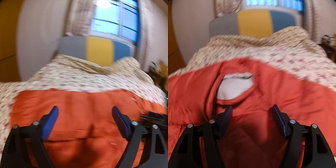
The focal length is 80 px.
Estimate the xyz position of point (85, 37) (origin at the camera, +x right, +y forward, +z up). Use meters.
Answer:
(0.012, 0.958, 0.623)

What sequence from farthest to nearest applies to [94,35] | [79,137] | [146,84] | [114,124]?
1. [94,35]
2. [146,84]
3. [114,124]
4. [79,137]

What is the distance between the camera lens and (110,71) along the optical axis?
1.02 metres

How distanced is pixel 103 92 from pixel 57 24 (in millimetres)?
1314

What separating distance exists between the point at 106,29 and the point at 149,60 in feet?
3.54

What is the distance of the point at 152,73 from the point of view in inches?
50.16

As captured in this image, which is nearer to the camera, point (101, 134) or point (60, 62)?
point (101, 134)

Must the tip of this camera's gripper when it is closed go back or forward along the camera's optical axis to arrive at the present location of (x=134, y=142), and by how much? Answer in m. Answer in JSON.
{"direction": "back", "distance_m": 0.086}

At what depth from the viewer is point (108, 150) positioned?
12.0 cm

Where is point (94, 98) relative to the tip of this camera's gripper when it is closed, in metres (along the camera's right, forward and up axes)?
(0.033, 0.149, -0.010)

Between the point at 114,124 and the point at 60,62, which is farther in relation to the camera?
the point at 60,62

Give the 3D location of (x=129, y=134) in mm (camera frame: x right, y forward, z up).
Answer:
(45, 58, -49)

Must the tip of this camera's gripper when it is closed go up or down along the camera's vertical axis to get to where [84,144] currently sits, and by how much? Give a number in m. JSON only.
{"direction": "down", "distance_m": 0.091}

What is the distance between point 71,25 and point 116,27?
958 mm

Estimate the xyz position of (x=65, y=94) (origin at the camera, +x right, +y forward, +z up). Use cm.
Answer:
(-6.9, 28.7, -3.6)

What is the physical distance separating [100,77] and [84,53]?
0.46m

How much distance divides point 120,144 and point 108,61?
1.04 metres

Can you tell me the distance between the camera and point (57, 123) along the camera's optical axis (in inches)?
7.05

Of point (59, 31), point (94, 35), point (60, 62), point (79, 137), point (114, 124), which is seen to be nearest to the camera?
point (79, 137)

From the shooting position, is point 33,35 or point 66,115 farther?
point 33,35

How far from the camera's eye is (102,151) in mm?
118

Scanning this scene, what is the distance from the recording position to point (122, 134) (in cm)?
6.8

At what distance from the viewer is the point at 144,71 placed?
4.040ft

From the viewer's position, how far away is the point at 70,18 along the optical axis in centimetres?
85.6

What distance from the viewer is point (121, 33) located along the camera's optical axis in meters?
1.34

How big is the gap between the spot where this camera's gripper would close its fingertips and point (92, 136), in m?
0.09

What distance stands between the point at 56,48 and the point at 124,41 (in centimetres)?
128.3
